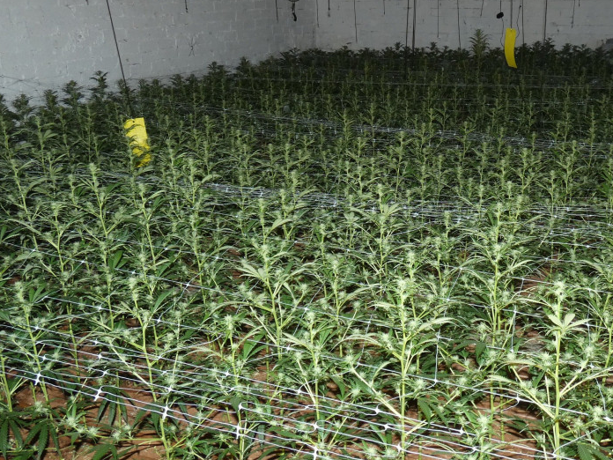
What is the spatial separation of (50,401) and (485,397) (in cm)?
202

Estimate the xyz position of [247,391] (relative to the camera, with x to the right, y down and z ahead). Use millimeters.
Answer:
(-192, 541, 2116)

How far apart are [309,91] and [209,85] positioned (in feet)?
4.18

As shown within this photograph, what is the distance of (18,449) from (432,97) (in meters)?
5.30

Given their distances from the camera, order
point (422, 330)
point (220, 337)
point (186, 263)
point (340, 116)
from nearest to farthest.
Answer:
point (422, 330)
point (220, 337)
point (186, 263)
point (340, 116)

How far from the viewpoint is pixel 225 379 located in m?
2.40

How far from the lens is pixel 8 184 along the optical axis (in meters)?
4.34

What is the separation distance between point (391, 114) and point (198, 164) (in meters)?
2.25

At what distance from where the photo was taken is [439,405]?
202 centimetres

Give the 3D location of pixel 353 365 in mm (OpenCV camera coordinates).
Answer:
(155, 432, 1974)

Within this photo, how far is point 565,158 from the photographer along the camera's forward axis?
4.12 metres

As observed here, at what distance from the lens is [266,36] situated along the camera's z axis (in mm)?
11714

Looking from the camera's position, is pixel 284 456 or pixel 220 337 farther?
pixel 220 337

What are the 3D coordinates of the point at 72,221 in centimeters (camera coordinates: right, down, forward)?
(-111, -4, 314)

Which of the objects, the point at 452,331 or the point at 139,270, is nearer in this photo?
the point at 452,331

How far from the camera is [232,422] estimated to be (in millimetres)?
2613

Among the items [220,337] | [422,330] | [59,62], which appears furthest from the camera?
[59,62]

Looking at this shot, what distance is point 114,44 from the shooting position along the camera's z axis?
8221 mm

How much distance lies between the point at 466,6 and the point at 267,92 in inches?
257

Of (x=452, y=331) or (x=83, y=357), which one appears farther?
(x=83, y=357)

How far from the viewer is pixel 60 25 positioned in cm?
737

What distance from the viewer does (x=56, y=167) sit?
424 cm

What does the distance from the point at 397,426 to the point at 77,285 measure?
168cm
